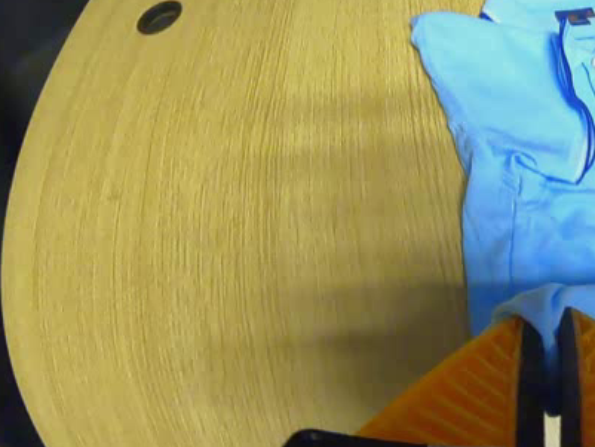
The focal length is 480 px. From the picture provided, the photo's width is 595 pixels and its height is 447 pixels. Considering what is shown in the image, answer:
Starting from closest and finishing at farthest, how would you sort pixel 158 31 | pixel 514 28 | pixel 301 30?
pixel 514 28, pixel 301 30, pixel 158 31

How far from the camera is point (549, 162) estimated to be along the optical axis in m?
0.286

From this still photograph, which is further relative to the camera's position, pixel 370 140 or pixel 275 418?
pixel 370 140

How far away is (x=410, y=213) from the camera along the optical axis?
0.321 metres

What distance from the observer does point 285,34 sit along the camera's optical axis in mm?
436

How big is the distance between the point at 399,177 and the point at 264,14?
26.3 centimetres

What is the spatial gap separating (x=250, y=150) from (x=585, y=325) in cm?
30.7

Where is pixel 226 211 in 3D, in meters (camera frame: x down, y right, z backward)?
(-0.008, -0.056, -0.368)

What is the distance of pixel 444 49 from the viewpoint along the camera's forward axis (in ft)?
1.174

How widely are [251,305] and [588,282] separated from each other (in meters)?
0.225

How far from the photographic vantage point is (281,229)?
348 millimetres

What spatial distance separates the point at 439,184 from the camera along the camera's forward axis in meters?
0.322

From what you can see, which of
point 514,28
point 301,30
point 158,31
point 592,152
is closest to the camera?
point 592,152

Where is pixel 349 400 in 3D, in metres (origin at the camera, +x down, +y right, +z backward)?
(0.126, 0.019, -0.288)

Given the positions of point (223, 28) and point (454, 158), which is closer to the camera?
point (454, 158)

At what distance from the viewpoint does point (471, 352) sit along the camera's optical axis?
0.403 ft

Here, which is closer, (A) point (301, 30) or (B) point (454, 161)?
(B) point (454, 161)

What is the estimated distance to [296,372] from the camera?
1.003 ft

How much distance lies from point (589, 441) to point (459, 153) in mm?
278

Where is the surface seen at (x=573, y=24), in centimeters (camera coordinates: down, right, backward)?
(-20.3, 23.6, -33.4)

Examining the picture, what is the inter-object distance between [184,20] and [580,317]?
50.9 centimetres

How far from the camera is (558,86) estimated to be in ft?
1.035

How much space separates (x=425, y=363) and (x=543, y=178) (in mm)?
163
